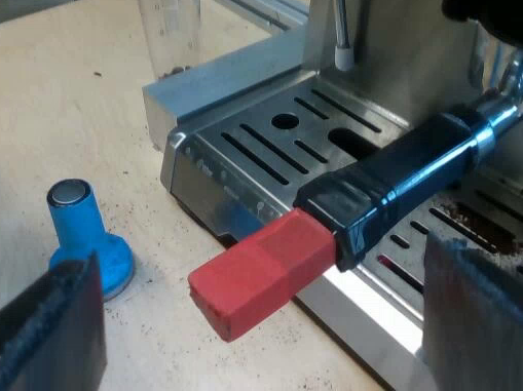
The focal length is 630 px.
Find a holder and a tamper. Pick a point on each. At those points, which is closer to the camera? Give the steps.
Holder: at (413, 170), depth ≈ 22.6 cm
Tamper: at (87, 241), depth ≈ 36.3 cm
Depths: 22.6 < 36.3
Closer to the camera: holder
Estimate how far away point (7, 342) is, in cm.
7.6
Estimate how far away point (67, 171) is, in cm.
47.5
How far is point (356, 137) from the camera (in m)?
0.406
